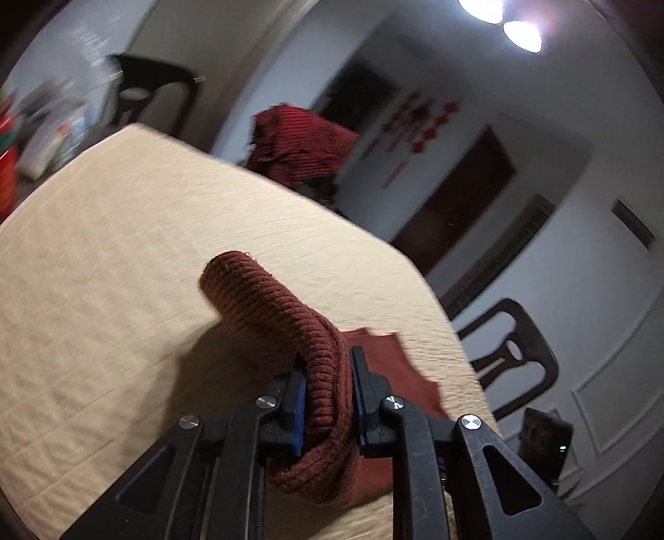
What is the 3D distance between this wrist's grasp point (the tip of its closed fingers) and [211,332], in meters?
0.148

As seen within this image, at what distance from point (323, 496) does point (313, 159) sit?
1.148m

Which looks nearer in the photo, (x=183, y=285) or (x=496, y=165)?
(x=183, y=285)

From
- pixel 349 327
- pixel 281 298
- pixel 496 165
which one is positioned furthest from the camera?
pixel 496 165

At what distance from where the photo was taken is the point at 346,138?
1.010 metres

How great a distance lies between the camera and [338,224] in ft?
2.102

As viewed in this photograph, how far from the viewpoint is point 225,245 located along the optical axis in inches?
12.99

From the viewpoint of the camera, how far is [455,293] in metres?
2.755

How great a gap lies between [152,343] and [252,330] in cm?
12.2

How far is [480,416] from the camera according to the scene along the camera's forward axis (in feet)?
1.268

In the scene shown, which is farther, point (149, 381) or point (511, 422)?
point (511, 422)

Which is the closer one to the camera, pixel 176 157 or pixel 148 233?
pixel 148 233

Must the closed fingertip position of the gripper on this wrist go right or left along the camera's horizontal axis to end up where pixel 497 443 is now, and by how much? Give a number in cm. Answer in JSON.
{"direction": "right", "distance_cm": 5.0}

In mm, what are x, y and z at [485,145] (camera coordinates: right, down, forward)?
(1574, -1406, 1916)

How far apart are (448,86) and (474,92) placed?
395 mm

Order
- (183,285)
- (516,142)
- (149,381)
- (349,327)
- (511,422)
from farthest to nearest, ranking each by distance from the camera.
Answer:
(516,142), (511,422), (349,327), (183,285), (149,381)

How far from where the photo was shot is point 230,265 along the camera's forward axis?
12.8 centimetres

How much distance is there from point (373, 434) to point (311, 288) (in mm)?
314

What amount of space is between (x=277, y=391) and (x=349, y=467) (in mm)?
41

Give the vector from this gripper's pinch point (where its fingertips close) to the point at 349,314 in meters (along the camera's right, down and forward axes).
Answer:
(0.032, 0.008, 0.253)

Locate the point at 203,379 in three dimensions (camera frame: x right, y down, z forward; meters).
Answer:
(-0.106, 0.079, 0.189)

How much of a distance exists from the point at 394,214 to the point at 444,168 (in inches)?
28.28

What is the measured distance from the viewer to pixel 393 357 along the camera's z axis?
351mm

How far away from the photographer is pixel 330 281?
0.420 meters

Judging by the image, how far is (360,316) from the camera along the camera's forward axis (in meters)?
0.398

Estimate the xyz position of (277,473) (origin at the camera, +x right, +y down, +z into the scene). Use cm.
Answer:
(-1.7, 6.2, 6.7)

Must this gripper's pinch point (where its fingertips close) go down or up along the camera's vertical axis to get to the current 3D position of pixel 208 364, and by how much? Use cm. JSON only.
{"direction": "down", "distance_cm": 3.5}
